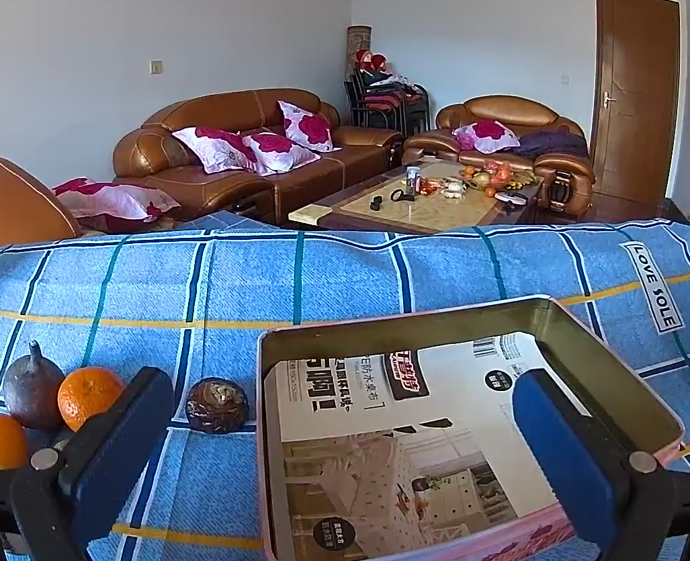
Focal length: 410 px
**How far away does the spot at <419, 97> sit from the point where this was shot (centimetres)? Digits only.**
373.0

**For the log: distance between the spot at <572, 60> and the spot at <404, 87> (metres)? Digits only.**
1.725

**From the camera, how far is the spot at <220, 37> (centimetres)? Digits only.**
257.5

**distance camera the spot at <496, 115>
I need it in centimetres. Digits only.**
331.5

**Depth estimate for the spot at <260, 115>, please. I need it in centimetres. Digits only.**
275.3

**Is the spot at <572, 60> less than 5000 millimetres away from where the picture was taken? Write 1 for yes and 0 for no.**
1

